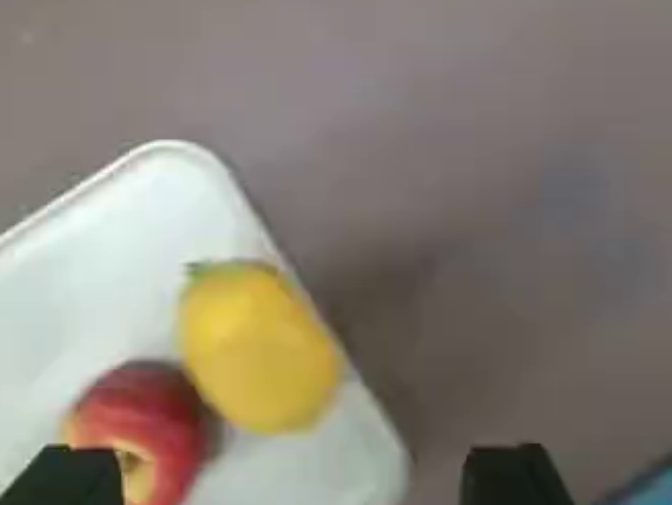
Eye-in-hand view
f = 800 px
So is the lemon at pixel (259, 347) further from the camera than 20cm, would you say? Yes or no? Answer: Yes.
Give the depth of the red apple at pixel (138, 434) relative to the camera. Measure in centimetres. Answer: 35.4
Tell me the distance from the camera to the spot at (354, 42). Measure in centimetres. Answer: 38.8
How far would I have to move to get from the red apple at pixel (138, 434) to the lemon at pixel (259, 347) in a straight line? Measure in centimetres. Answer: 6.6
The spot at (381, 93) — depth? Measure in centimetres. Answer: 39.1
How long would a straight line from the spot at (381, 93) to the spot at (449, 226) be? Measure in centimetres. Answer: 7.5
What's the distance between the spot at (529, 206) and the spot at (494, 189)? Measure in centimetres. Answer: 2.0
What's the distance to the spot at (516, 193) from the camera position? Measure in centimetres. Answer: 39.9
